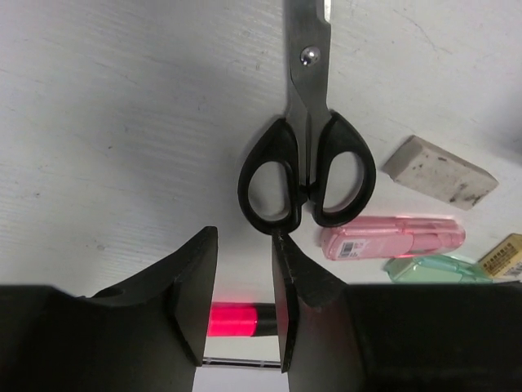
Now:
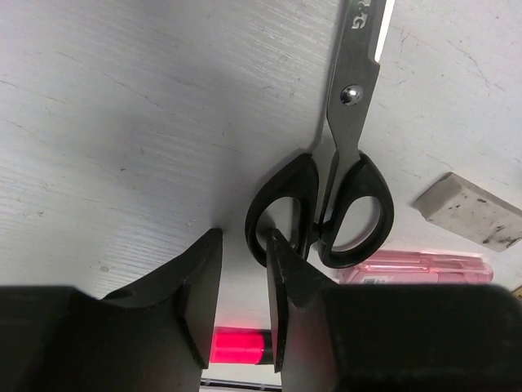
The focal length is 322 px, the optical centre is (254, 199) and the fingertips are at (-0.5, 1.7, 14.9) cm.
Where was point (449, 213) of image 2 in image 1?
[414, 173]
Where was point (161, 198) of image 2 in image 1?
[148, 173]
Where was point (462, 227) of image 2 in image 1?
[428, 186]
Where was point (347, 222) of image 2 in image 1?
[334, 180]
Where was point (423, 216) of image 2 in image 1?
[391, 178]
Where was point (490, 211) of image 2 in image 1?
[451, 169]
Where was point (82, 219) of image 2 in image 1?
[76, 198]
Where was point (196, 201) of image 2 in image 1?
[181, 175]
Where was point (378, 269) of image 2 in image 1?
[354, 233]
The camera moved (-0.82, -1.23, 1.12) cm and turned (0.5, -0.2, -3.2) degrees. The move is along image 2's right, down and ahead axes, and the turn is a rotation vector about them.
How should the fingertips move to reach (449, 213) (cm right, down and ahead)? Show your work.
In image 1: (414, 173)
Lens distortion: small
Corrected for the turn = (414, 173) rotated by (-0.5, 0.2, 3.2) degrees = (416, 185)
Disparity in x = 416 − 449 = -33 px
Pixels from centre = 416 − 254 = 162 px
Depth = (focal length × move right − pixels from centre × move ahead) / disparity = (322 × (-0.82) − 162 × 1.12) / (-33) = (-264.04 − 181.44) / (-33) = -445.48 / (-33) = 13.5 cm
Right of the camera = (x − centre x) × depth / focal length = (449 − 254) × 13.5 / 322 = 8.2 cm
Down from the camera = (y − centre y) × depth / focal length = (213 − 199) × 13.5 / 322 = 0.6 cm
Offset = (right, down, depth) − fingertips = (8.2, 0.6, 13.5) − (-0.5, 1.7, 14.9) = (8.7, -1.1, -1.4) cm
Would closing now pinch that exact spot? no
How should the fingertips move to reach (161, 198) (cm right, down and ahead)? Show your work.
In image 1: (148, 173)
Lens distortion: small
Corrected for the turn = (148, 173) rotated by (-0.5, 0.2, 3.2) degrees = (151, 170)
Disparity in y = 170 − 198 = -28 px
Pixels from centre = 170 − 199 = -29 px
Depth = (focal length × move down − pixels from centre × move ahead) / disparity = (322 × (-1.23) − (-29) × 1.12) / (-28) = (-396.06 − (-32.48)) / (-28) = -363.58 / (-28) = 13.0 cm
Right of the camera = (x − centre x) × depth / focal length = (161 − 254) × 13.0 / 322 = -3.8 cm
Down from the camera = (y − centre y) × depth / focal length = (198 − 199) × 13.0 / 322 = 0.0 cm
Offset = (right, down, depth) − fingertips = (-3.8, 0.0, 13.0) − (-0.5, 1.7, 14.9) = (-3.3, -1.7, -1.9) cm
Would closing now pinch that exact spot? no
